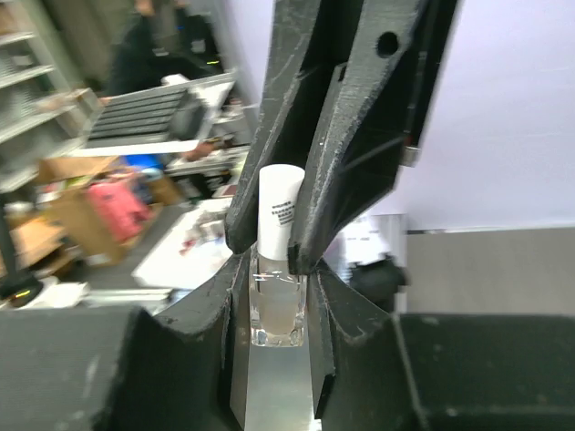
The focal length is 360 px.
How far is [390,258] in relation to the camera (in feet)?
1.752

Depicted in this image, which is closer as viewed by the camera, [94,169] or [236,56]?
[236,56]

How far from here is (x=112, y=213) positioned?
8.405ft

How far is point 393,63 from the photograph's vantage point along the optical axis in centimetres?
11.2

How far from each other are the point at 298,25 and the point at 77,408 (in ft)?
0.420

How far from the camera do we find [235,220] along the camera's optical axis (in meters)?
0.112

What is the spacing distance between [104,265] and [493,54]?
105.07 inches

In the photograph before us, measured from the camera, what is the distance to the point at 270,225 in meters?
0.115

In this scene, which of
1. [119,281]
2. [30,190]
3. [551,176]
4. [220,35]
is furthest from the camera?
[30,190]

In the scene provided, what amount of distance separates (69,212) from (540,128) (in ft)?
8.337

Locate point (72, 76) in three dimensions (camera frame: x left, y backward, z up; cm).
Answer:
(235.7, -387.0, 151.7)

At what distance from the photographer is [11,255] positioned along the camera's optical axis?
31.58 inches

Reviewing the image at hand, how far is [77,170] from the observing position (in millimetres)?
2835

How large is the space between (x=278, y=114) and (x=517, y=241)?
727mm

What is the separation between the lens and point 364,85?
0.113 m

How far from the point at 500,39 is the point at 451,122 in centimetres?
15.8

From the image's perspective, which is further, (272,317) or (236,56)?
(236,56)

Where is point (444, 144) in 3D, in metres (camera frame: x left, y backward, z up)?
(-0.322, -0.727, 0.146)

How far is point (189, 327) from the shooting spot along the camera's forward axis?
0.211ft

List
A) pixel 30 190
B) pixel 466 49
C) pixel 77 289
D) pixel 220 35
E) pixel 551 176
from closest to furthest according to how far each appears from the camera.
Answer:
pixel 466 49 < pixel 220 35 < pixel 551 176 < pixel 77 289 < pixel 30 190

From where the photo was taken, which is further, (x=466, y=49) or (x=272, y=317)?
(x=466, y=49)

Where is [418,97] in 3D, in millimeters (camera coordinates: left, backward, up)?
(-56, -150, 50)

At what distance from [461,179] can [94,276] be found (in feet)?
8.138
